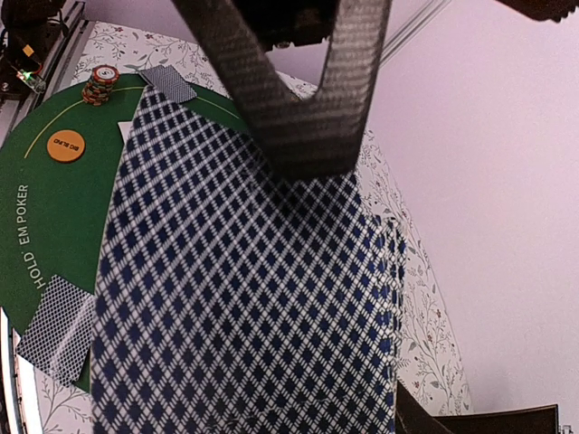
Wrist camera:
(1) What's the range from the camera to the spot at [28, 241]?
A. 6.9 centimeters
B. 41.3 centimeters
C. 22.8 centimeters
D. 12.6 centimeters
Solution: C
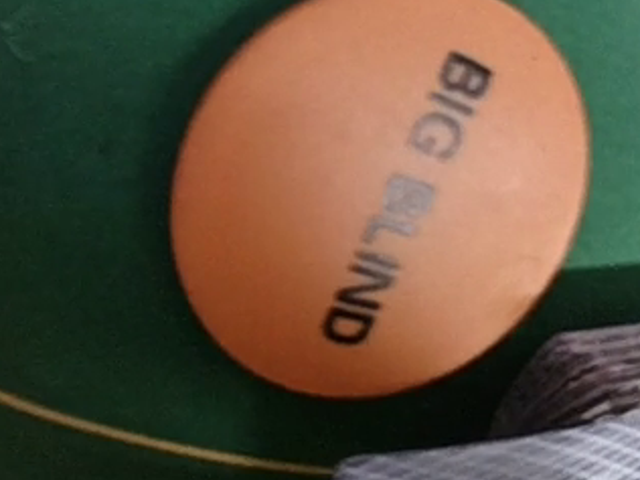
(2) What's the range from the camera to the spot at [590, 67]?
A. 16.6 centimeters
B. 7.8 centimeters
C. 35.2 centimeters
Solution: B
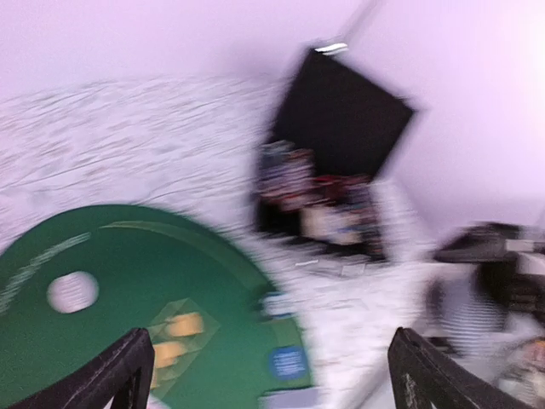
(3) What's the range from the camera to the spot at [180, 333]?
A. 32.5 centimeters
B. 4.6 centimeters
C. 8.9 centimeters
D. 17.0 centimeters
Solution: A
